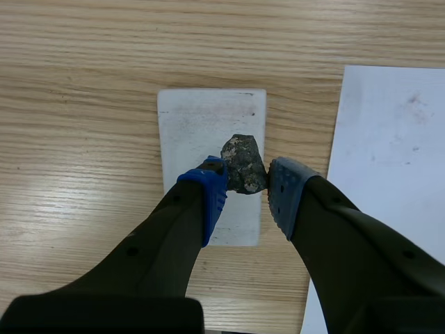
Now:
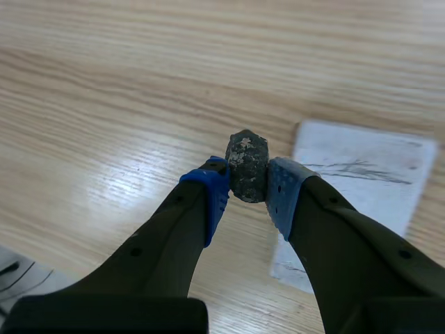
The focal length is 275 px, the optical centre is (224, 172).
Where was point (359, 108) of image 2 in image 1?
[205, 72]
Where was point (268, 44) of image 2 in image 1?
[115, 24]
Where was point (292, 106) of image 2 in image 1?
[150, 79]
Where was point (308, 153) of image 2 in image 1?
[170, 117]
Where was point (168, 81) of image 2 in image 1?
[26, 71]
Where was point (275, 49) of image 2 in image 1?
[122, 27]
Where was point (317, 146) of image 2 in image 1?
[174, 109]
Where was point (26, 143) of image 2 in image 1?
out of view
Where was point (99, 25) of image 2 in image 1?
out of view
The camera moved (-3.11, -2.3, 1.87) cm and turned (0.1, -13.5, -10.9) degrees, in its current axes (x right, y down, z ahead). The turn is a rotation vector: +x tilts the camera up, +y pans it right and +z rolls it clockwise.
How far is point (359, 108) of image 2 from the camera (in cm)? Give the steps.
Match in image 1: (205, 72)
Lens distortion: small
Corrected for the turn = (205, 72) rotated by (-0.1, 13.5, 10.9) degrees = (290, 75)
Parallax in x = 290 − 359 = -69 px
Pixels from centre = 290 − 224 = 66 px
Depth = (focal length × move right − pixels from centre × move ahead) / parallax = (275 × (-3.11) − 66 × 1.87) / (-69) = (-855.25 − 123.42) / (-69) = -978.67 / (-69) = 14.2 cm
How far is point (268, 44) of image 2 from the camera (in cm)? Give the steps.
Match in image 1: (115, 24)
Lens distortion: small
Corrected for the turn = (115, 24) rotated by (-0.1, 13.5, 10.9) degrees = (212, 21)
Parallax in x = 212 − 268 = -56 px
Pixels from centre = 212 − 224 = -12 px
Depth = (focal length × move right − pixels from centre × move ahead) / parallax = (275 × (-3.11) − (-12) × 1.87) / (-56) = (-855.25 − (-22.44)) / (-56) = -832.81 / (-56) = 14.9 cm
